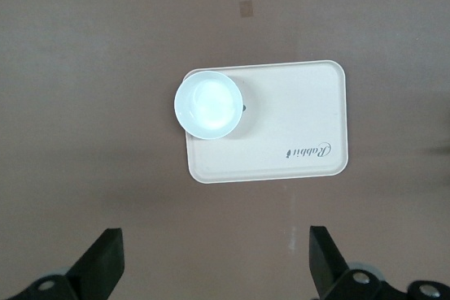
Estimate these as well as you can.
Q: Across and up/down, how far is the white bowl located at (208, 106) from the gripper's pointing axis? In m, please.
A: Move the gripper 0.044 meters to the left and 0.040 meters up.
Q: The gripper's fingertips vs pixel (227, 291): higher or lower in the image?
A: The gripper's fingertips are higher in the image.
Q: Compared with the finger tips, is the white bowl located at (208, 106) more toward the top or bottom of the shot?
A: The white bowl located at (208, 106) is closer to the top edge than the finger tips.
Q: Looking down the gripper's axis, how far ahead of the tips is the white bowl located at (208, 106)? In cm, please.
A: It's 42.5 centimeters.
